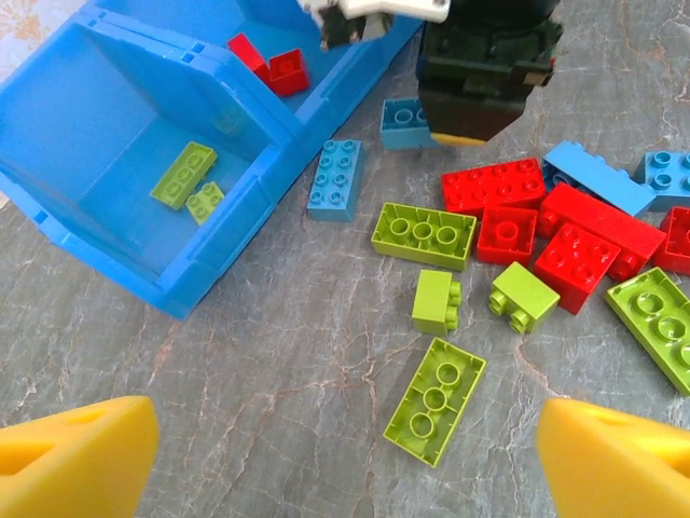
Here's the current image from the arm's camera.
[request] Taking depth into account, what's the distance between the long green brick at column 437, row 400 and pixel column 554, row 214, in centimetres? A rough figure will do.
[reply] about 13 centimetres
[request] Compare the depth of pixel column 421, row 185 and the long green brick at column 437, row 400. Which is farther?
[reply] pixel column 421, row 185
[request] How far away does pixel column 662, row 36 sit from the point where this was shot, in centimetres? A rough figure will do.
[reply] about 32 centimetres
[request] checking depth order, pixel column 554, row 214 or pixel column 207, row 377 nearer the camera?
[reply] pixel column 554, row 214
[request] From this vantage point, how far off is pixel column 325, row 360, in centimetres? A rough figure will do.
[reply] about 29 centimetres
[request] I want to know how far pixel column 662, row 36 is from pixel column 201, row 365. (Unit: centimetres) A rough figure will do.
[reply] about 43 centimetres
